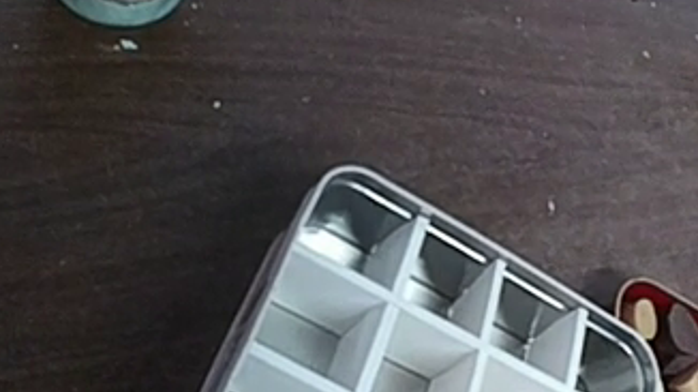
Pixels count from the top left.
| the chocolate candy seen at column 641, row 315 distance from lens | 15.0 inches |
